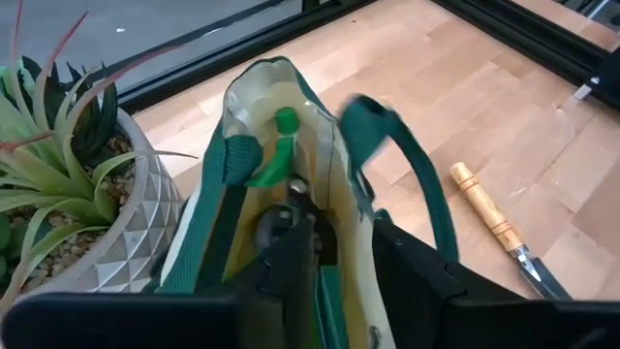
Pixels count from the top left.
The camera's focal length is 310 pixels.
<question>For 'the gripper does not have the potted plant at [67, 184] on its ___ side' to be inaccurate in the camera view, which word goes in the blank, left or right?</question>
<answer>left</answer>
<question>Which of the potted plant at [67, 184] or the green strap at [364, 129] survives longer if the picture is cropped downward from its top?</question>
<answer>the potted plant</answer>
<question>A list of the two items meant to run from right to left was accidentally written left to right. Which item heads that mistaken list, the green strap at [364, 129] or the potted plant at [67, 184]?</question>
<answer>the potted plant</answer>
